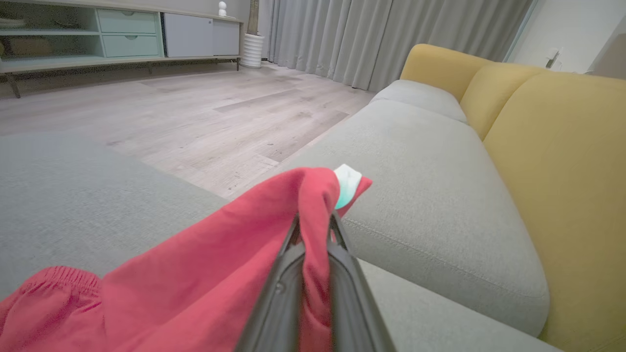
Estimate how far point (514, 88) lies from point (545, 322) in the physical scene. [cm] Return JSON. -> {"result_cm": 114.9}
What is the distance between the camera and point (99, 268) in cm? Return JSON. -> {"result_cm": 21.7}
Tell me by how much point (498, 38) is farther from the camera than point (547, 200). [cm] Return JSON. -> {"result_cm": 199.1}
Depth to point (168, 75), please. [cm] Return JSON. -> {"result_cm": 211.2}
